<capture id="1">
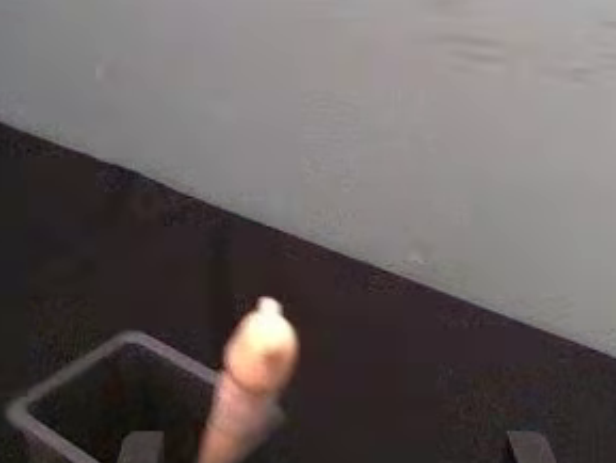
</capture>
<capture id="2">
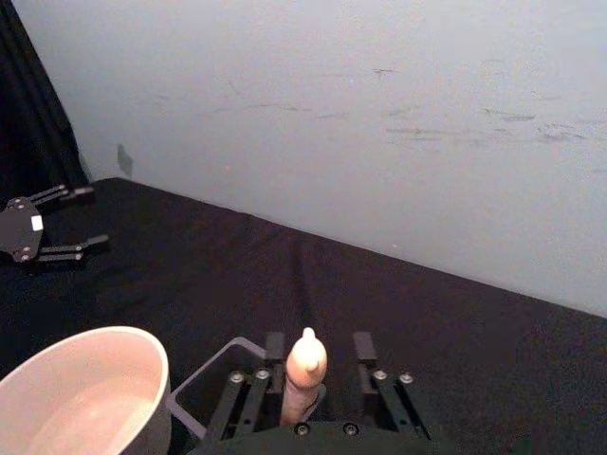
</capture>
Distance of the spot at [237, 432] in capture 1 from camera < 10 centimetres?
no
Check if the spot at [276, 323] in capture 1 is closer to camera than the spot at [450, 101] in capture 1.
yes
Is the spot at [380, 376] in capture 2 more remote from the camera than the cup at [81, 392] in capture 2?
no
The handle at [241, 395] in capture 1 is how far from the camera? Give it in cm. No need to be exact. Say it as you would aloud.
twenty-three centimetres
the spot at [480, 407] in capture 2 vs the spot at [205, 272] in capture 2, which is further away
the spot at [205, 272] in capture 2
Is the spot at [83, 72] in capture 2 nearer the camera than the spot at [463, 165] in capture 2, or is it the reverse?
the spot at [463, 165] in capture 2
